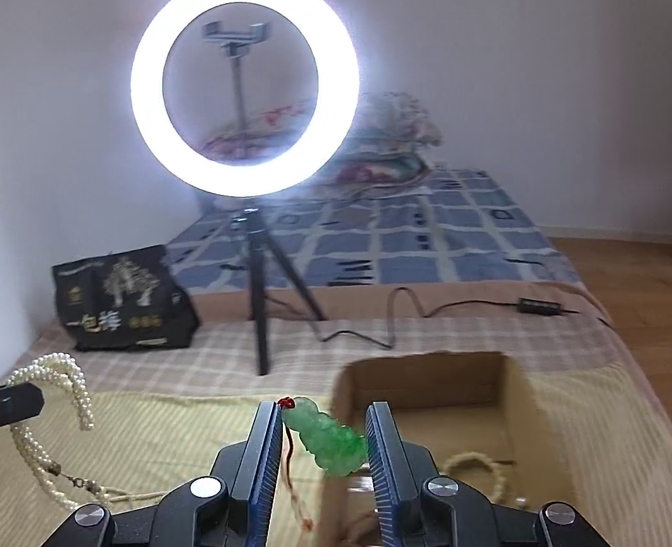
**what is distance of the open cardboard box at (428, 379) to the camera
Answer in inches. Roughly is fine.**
It's about 14 in away.

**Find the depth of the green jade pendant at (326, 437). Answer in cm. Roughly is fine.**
The green jade pendant at (326, 437) sits about 11 cm away.

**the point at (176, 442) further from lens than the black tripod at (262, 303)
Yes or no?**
no

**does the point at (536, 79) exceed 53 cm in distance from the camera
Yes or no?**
yes

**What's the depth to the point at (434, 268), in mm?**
Its depth is about 706 mm.

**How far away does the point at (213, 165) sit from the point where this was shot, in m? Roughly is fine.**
The camera is 0.42 m from the point at (213, 165).

